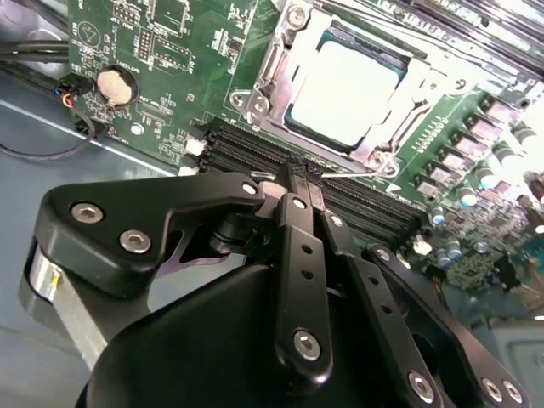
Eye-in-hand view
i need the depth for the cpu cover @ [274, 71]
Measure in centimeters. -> Approx. 16.4 cm.
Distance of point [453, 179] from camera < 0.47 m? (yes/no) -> Yes.
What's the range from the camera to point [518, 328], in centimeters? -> Approx. 18.7 cm.
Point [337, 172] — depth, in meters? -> Approx. 0.200 m.
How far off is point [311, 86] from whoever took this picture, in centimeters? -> Approx. 16.3 cm.
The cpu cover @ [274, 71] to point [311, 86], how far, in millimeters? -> Approx. 20 mm.
